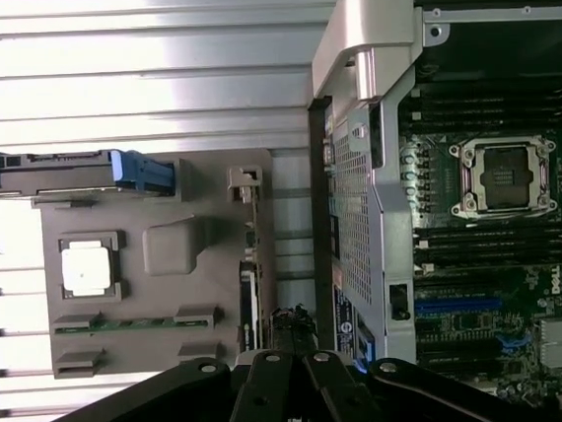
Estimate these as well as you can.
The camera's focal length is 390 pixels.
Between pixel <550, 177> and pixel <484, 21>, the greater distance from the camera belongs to pixel <550, 177>.
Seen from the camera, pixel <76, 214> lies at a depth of 36 centimetres.
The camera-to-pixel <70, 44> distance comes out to 36 centimetres.
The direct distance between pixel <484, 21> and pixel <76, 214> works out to 35 centimetres.
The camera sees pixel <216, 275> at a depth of 37 centimetres.
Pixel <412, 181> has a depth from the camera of 36 centimetres.
